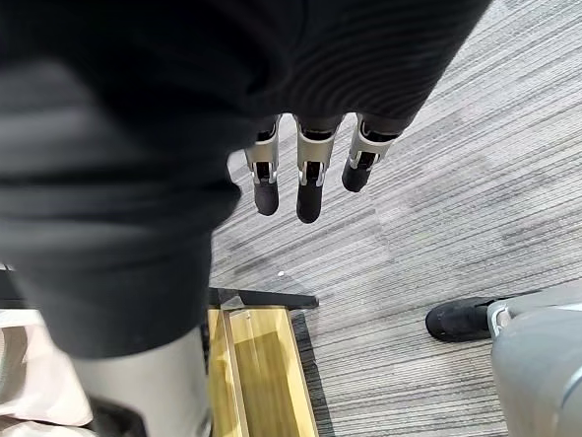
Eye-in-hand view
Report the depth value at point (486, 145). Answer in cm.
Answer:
53.5
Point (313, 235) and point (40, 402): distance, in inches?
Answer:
20.4
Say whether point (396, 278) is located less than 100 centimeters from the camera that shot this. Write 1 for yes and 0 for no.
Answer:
1
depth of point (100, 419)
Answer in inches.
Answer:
2.2
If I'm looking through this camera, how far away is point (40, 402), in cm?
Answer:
24.2
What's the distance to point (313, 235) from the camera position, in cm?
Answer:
67.0
